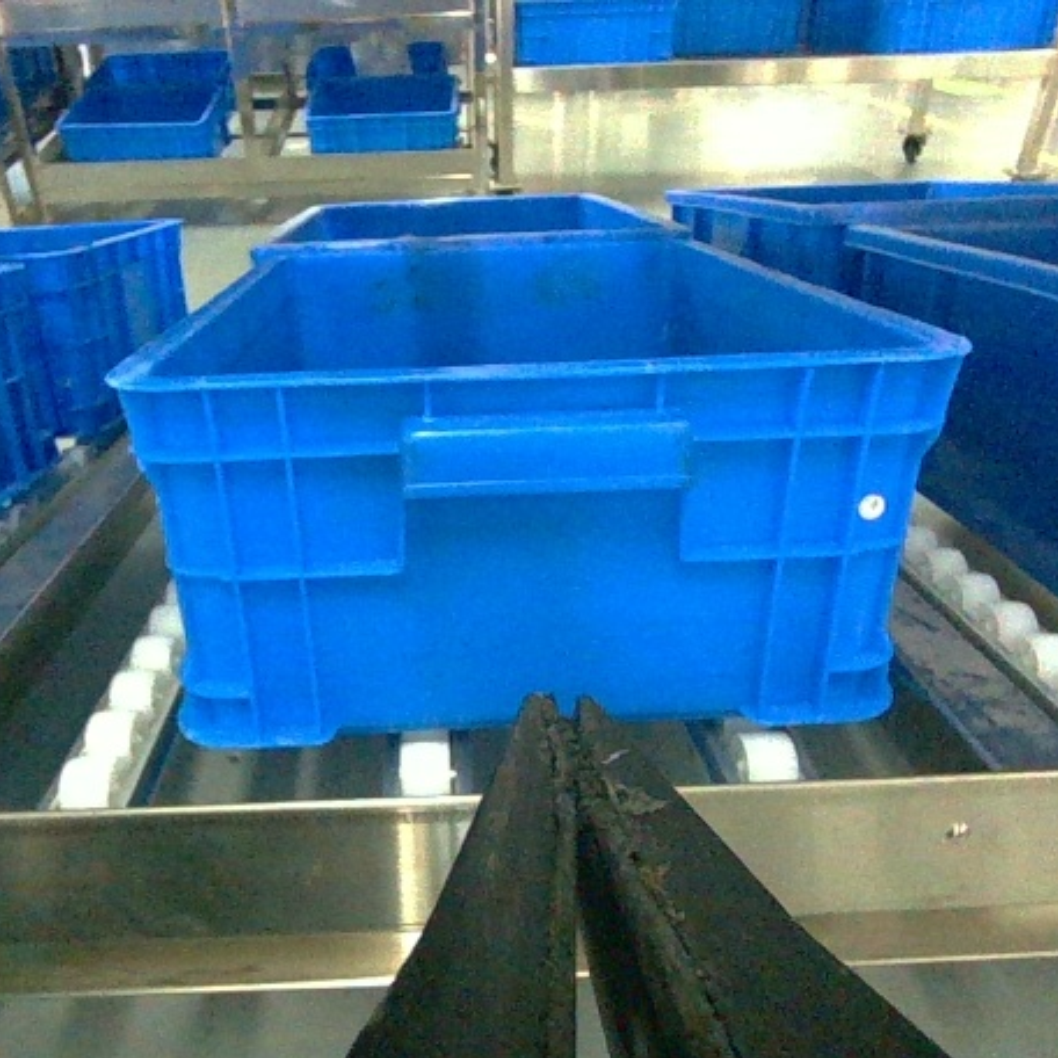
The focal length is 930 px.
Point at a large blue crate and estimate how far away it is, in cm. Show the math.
Position in the image: (462, 476)
Edge pixels: (162, 501), (917, 468)
Size in the image = √((917 - 162)² + (501 - 468)²) = 756 px
Real size ≈ 28.7 cm
Distance from the camera = focal length · real size / size in the image = 930 · 28.7 / 756 = 35.3 cm
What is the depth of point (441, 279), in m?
0.730
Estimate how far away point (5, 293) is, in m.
0.693
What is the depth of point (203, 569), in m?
0.363
